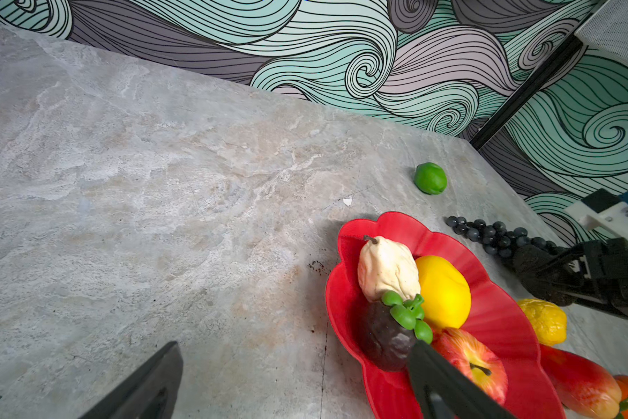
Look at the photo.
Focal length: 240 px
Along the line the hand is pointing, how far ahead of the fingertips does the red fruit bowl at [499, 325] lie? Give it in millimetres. 134 mm
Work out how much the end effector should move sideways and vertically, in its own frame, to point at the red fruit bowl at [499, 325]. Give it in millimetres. right 249 mm / down 150 mm
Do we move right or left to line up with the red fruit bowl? right
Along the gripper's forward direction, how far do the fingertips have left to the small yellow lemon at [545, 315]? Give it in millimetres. 152 mm
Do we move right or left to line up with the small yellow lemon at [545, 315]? right
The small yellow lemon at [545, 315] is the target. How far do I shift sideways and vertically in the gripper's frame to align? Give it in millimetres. right 327 mm / down 156 mm
